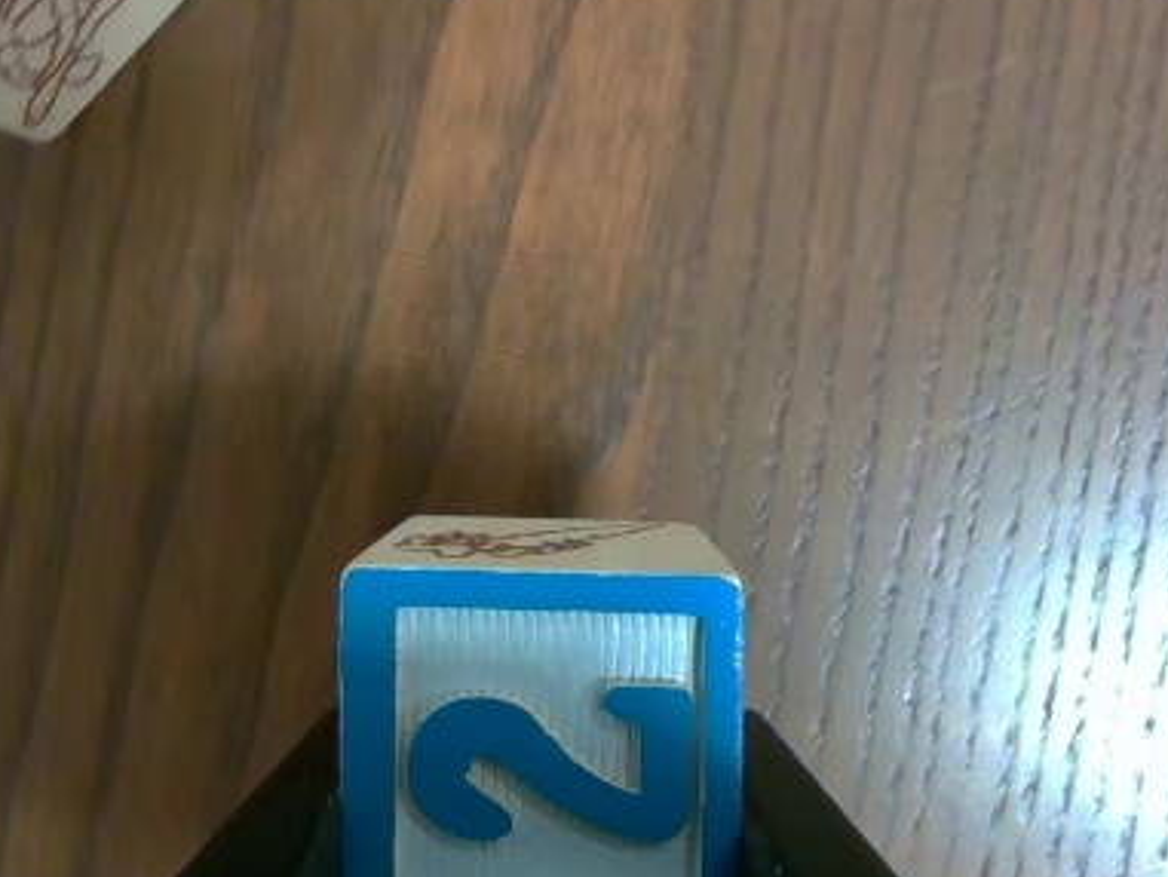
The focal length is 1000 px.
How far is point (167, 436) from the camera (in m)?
0.126
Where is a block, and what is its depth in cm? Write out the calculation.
Pixel: (541, 633)
Edge pixels: (341, 739), (740, 739)
Apparent size = 740 − 341 = 399 px
Actual size ≈ 2.9 cm
Depth = focal length × actual size / apparent size = 1000 × 2.9 / 399 = 7.3 cm
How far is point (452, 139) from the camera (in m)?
0.121
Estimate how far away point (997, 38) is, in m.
0.114
